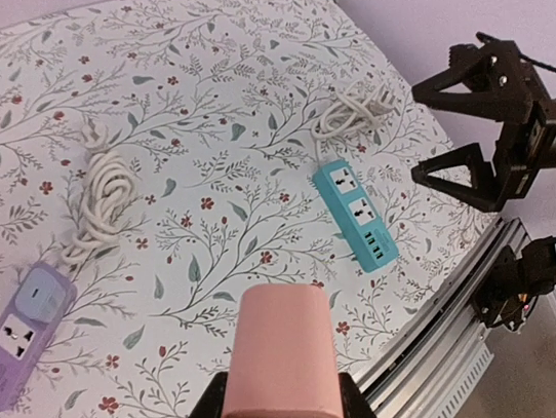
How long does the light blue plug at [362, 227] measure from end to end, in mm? ~156 mm
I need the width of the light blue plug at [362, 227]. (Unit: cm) ~5.5 cm
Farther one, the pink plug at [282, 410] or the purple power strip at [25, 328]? The purple power strip
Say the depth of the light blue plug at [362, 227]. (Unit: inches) ~17.8 in
